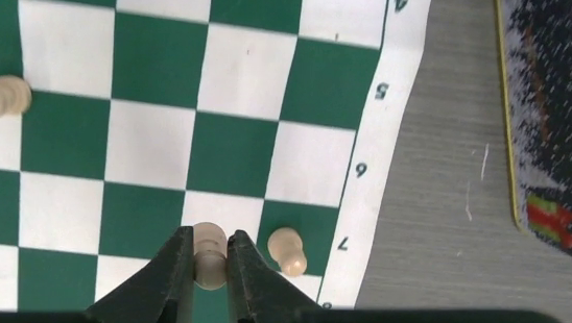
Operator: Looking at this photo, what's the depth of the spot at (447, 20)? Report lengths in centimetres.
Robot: 21.1cm
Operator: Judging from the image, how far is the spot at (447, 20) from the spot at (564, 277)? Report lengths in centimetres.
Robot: 15.4cm
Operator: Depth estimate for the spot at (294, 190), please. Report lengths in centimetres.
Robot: 21.4cm
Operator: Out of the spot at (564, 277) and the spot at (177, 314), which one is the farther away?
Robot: the spot at (564, 277)
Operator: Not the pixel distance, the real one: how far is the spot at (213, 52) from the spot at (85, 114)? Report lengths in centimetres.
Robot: 6.1cm
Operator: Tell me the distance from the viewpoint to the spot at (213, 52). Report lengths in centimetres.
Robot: 18.7cm
